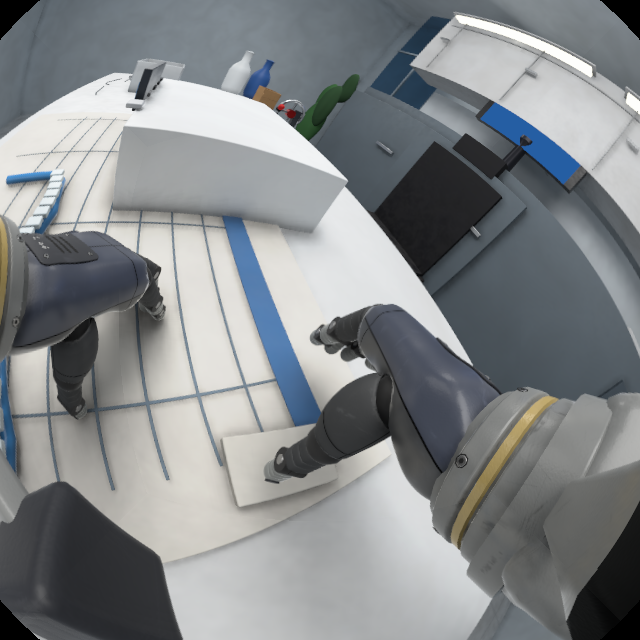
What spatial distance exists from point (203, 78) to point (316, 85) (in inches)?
66.26

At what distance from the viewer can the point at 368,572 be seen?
0.168 m

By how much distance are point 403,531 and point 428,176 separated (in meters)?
1.498

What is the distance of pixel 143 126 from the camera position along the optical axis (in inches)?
7.29

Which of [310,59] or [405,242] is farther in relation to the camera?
[310,59]

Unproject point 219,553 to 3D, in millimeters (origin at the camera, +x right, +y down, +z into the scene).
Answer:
(-79, 184, 131)

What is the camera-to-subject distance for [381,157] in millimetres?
1416

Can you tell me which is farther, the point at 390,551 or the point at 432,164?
the point at 432,164

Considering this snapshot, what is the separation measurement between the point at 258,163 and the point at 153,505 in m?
0.403

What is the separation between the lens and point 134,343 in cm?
19.1

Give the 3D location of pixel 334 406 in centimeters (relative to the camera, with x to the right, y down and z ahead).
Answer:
(0.6, 3.6, 10.4)

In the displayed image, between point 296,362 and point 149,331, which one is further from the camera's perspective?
point 296,362

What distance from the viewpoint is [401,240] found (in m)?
1.363

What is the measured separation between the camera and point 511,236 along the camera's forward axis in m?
0.941

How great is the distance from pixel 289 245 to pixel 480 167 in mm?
1203

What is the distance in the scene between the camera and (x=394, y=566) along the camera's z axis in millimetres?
182

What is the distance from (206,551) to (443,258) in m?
1.396

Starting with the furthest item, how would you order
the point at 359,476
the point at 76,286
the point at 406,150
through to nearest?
1. the point at 406,150
2. the point at 359,476
3. the point at 76,286

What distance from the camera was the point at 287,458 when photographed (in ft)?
0.420

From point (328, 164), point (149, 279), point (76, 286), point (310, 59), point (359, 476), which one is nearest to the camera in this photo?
point (76, 286)

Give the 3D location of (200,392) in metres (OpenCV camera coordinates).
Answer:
(-0.106, 0.064, 0.205)

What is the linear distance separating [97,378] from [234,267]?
213 millimetres

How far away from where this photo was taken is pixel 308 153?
0.395 meters
